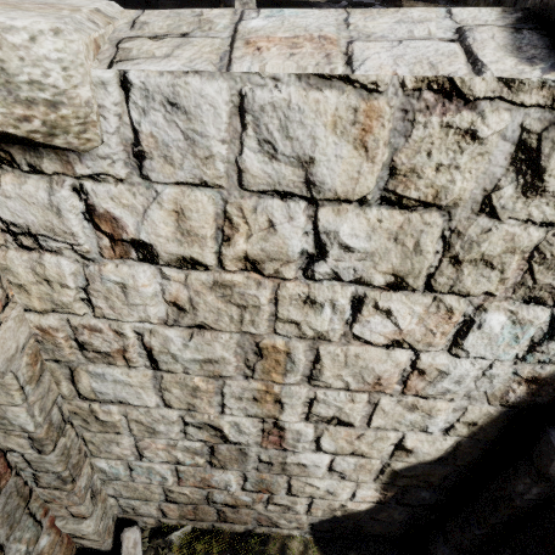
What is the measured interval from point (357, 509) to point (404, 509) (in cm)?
50

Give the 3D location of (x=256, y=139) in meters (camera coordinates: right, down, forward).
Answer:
(-0.09, -0.58, 1.74)

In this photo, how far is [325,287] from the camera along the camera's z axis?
2196 millimetres

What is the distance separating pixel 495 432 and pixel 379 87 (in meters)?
2.74

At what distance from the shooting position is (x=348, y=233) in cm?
198

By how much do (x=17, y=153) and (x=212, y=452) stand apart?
2722mm

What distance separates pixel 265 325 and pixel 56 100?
4.91 feet

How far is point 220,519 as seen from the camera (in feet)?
14.3

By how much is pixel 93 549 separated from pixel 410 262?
4.86m

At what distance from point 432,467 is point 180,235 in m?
3.02

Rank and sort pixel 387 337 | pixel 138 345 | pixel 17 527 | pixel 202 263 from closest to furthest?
pixel 202 263
pixel 387 337
pixel 138 345
pixel 17 527

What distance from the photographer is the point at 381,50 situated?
1.68 m

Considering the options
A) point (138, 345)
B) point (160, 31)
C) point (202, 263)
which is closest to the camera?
point (160, 31)

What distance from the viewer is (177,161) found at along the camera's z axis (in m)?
1.81

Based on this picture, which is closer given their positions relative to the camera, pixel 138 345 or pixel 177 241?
pixel 177 241

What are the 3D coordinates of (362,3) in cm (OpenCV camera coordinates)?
(113, -363, 568)

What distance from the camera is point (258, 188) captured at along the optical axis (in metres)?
1.87

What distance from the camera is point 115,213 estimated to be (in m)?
1.98

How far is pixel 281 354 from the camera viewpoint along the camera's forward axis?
100 inches

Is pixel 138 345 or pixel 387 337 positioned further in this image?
pixel 138 345

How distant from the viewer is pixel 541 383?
8.52ft

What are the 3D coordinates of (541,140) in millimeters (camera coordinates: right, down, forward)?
(1082, -549, 1682)

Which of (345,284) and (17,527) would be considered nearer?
(345,284)
